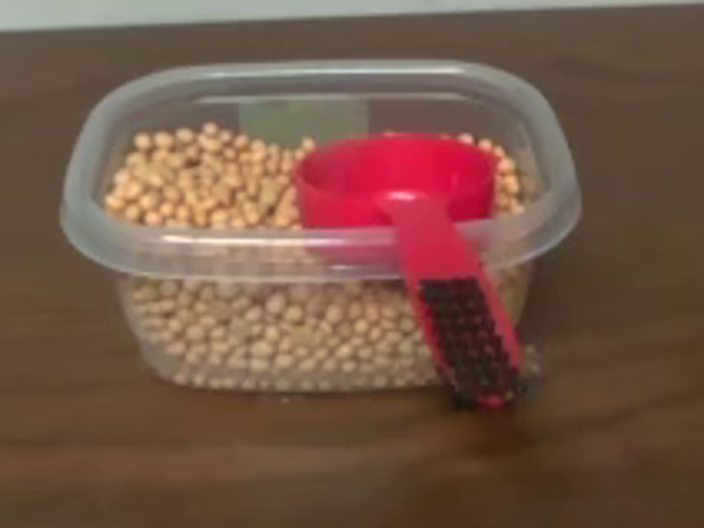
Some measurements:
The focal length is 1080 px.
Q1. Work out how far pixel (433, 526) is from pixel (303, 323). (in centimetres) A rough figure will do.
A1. Close to 7 cm.

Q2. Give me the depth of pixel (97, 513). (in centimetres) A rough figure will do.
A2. That's 32 cm.

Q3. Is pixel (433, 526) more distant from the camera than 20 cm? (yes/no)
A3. yes

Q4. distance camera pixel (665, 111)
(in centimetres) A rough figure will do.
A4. 52 cm or so.

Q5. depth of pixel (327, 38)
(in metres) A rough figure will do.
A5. Roughly 0.59 m.

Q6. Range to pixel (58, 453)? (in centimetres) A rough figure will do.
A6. Its depth is about 34 cm.

